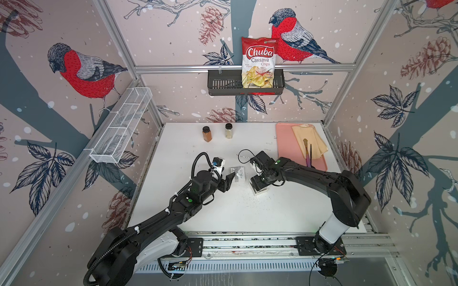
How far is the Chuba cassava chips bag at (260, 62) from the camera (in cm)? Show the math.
Physical size ≈ 24.1 cm
Edges: (260, 37), (260, 88)
Apparent size = 88 - 37 = 51 px
Focal length ≈ 170 px
Distance from the camera = focal length × physical size / apparent size = 170 × 24.1 / 51 = 80.3 cm
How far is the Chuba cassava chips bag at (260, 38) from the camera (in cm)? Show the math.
Physical size ≈ 18.3 cm
Edges: (241, 37), (278, 38)
Apparent size = √((278 - 241)² + (38 - 37)²) = 37 px
Distance from the camera = focal length × physical size / apparent size = 170 × 18.3 / 37 = 84.1 cm
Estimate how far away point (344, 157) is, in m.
1.069
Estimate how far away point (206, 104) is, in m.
1.170
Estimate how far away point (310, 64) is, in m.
0.940
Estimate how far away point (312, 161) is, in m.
1.024
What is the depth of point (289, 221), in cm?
82.1
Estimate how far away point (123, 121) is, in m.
0.813
